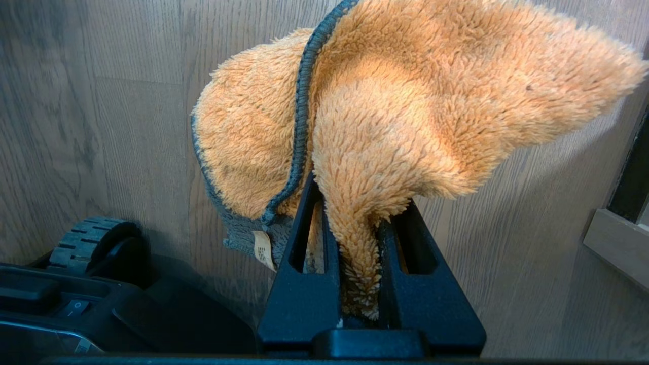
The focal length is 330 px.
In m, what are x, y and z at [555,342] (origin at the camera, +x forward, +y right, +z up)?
(0.535, 0.384, -0.262)

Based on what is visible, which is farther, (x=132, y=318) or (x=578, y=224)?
(x=578, y=224)

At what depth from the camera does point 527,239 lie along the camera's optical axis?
48.3cm

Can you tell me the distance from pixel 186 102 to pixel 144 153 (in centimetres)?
10.5

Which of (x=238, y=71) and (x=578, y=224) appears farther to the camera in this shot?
(x=578, y=224)

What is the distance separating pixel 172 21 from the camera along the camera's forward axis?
423 millimetres

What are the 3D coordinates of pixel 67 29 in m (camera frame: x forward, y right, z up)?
(0.437, -0.346, 0.209)

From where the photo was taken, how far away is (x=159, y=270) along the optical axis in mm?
541

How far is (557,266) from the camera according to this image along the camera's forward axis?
1.633ft

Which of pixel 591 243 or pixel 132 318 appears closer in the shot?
pixel 132 318

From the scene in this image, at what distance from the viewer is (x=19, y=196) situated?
51.8 centimetres

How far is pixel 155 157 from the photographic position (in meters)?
0.482

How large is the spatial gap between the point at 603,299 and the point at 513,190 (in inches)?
10.12

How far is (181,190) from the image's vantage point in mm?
495

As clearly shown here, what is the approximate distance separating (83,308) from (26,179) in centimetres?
32.4

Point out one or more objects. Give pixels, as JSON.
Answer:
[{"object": "cloth", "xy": [405, 111]}]

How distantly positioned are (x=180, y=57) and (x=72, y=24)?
0.151 m

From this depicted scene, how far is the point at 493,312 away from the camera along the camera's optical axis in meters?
0.522
